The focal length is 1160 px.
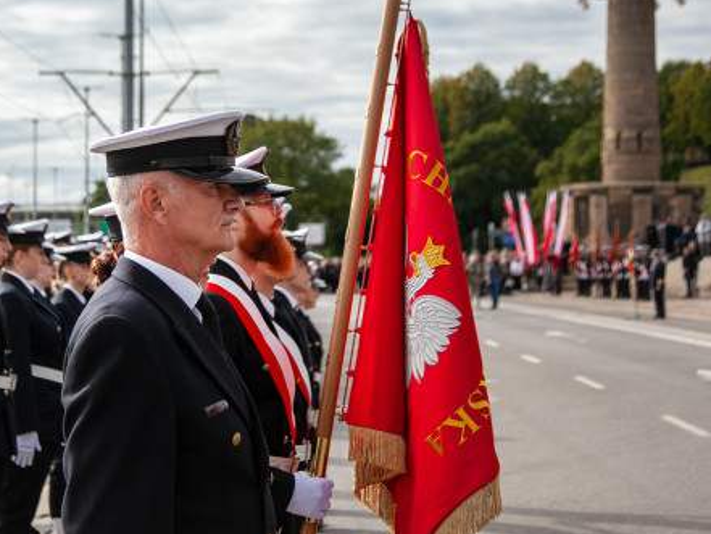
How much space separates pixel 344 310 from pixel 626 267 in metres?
43.8

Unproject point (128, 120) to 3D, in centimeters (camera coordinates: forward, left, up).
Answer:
(2284, 445, 287)

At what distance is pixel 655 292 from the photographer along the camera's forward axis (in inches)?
1271

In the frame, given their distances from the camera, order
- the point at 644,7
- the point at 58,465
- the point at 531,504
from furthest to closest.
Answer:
the point at 644,7 → the point at 531,504 → the point at 58,465

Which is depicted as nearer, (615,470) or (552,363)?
(615,470)

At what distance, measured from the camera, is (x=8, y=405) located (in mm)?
6028

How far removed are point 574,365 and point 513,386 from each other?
123 inches

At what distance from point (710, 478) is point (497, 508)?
19.1 feet

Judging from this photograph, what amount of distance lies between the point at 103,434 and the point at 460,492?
199cm

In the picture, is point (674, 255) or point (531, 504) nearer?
point (531, 504)

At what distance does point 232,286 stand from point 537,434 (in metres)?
8.48

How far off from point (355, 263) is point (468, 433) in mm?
852

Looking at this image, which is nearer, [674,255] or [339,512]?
[339,512]

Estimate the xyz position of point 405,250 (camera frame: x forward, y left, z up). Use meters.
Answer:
(4.38, -0.19, 0.06)

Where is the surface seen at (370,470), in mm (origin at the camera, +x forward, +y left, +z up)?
(4286, -54, -750)

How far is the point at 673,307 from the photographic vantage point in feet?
122

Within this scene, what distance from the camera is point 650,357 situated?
67.3 ft

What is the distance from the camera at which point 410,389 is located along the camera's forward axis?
14.0ft

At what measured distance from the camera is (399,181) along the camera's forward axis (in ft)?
14.5

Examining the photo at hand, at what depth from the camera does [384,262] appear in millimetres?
4345

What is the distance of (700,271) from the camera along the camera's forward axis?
43.5 m

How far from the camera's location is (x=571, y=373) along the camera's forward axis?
60.3 ft

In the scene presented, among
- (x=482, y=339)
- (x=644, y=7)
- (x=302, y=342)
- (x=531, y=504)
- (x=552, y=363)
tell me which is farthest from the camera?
(x=644, y=7)
